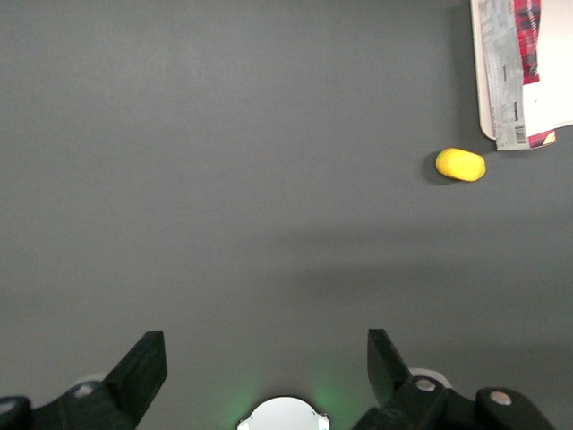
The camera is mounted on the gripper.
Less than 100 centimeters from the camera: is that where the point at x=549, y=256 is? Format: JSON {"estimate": true}
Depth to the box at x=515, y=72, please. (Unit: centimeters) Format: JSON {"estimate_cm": 51.6}
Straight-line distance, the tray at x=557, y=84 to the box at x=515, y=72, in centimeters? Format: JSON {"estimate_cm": 11.7}
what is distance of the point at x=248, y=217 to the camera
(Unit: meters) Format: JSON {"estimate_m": 0.599}
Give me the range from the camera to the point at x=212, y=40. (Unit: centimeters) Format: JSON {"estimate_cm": 52.7}
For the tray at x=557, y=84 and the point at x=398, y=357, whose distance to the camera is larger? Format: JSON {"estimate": "tray at x=557, y=84"}
